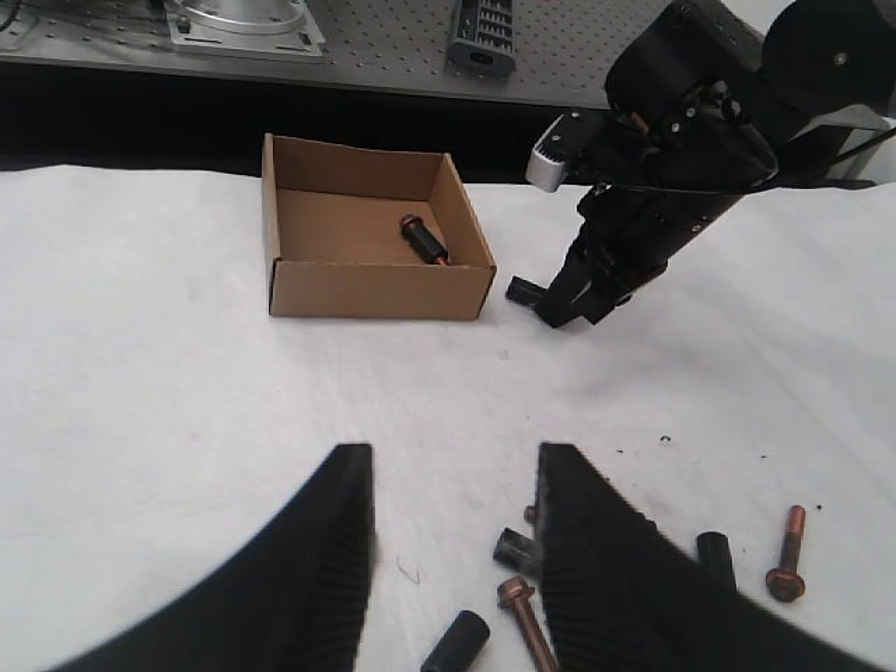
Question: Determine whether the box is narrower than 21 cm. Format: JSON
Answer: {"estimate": true}

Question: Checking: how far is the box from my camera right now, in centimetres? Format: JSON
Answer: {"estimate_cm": 52.3}

